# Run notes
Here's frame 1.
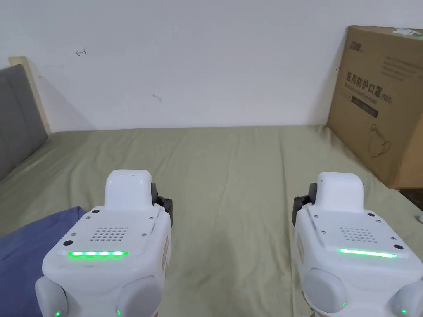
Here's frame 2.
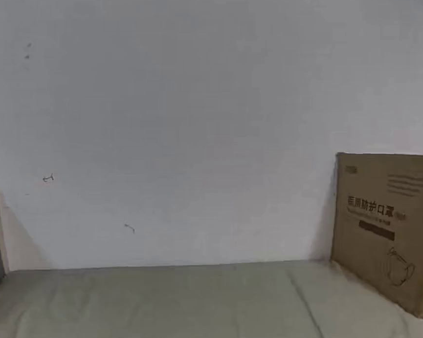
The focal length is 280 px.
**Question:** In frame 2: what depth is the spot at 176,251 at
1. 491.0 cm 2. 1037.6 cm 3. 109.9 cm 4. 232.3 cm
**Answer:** 3.

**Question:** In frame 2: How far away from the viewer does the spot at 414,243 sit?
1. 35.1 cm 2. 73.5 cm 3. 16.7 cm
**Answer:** 2.

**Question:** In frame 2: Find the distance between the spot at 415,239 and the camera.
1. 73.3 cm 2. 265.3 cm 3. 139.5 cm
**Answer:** 1.

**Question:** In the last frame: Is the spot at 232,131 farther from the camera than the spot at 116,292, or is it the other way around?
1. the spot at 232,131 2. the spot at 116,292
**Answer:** 1.

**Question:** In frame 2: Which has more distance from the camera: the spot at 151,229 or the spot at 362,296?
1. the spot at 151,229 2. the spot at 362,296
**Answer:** 1.

